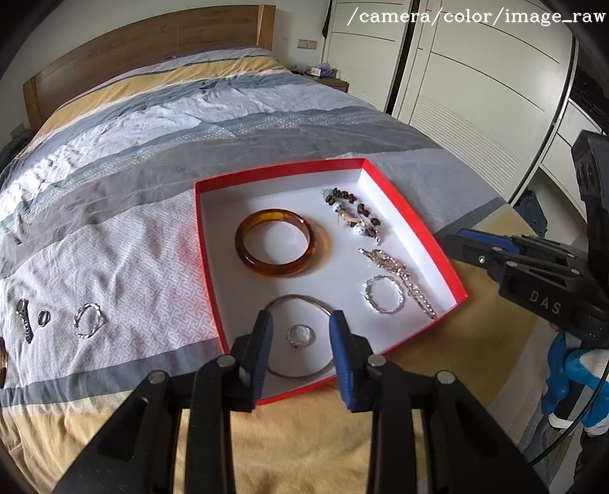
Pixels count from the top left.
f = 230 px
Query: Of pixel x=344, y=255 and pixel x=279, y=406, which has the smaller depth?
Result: Pixel x=279, y=406.
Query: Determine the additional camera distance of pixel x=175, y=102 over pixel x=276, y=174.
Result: 29.5 cm.
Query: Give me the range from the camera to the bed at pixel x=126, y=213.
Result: 22.3 cm.
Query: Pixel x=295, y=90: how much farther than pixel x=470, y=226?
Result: 37.1 cm.
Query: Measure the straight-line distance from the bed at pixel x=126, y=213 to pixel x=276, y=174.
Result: 19.1 cm.
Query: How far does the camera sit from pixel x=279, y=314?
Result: 18.3 cm.
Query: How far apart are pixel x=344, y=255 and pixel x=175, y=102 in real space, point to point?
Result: 72.2 cm.
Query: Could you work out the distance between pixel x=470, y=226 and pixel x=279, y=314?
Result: 29.5 cm.
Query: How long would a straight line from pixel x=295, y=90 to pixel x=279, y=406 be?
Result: 84.0 cm.
